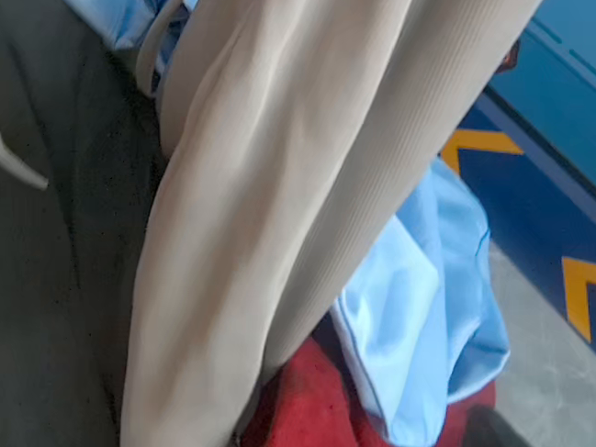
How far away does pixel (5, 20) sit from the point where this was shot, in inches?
approx. 11.9 in
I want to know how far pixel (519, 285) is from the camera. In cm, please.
approx. 60.1 cm
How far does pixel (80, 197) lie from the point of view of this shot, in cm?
approx. 31.5 cm
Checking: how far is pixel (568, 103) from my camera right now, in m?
approx. 0.597 m
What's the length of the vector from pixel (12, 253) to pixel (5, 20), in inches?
approx. 4.5 in
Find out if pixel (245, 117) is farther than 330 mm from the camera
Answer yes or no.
no
